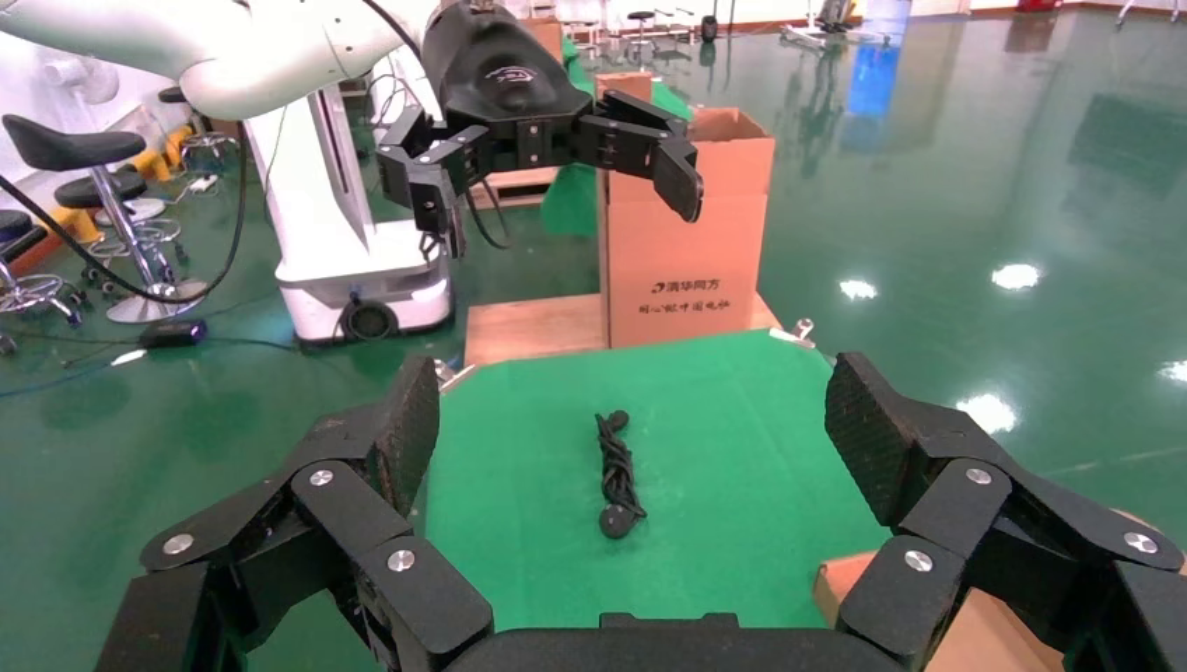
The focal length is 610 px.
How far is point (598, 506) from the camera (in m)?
0.726
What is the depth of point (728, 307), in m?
1.649
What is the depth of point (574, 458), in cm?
79.3
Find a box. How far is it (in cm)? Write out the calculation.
Pixel: (678, 265)
Edges: (603, 230), (763, 224)
Size in the image = √((763 − 603)² + (230 − 224)²) = 160 px
Actual size ≈ 39.5 cm
Depth = focal length × actual size / size in the image = 610 × 39.5 / 160 = 150.6 cm
